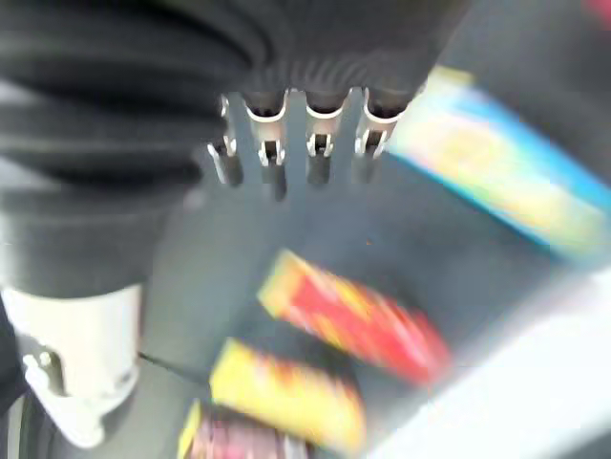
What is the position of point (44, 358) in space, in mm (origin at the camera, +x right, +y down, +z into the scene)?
(-100, 46, 123)

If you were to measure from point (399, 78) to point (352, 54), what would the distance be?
0.054 ft

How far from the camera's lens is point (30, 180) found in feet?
0.23

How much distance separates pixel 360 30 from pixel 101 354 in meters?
0.15

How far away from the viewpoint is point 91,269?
0.320ft

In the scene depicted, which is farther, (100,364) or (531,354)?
(531,354)

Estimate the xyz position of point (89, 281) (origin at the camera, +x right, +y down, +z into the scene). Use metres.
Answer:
(-0.068, 0.013, 0.101)

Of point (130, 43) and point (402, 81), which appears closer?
point (130, 43)

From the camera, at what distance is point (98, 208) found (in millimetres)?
77

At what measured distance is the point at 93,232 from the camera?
0.275 ft

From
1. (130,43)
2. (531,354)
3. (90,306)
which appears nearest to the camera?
(130,43)

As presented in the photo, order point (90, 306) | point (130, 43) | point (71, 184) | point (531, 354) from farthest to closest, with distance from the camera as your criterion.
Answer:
1. point (531, 354)
2. point (90, 306)
3. point (71, 184)
4. point (130, 43)

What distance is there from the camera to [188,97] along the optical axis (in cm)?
6.1

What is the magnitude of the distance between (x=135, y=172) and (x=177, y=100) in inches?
1.13

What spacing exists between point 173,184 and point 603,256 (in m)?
0.34

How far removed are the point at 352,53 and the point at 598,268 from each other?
0.33 m

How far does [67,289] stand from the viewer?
100mm

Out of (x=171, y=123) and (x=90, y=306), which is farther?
(x=90, y=306)

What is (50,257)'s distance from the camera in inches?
3.45

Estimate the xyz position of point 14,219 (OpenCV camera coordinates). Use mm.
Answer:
(-69, -6, 75)

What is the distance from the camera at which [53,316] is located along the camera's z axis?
0.11 metres

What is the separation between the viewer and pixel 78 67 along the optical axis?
47 millimetres
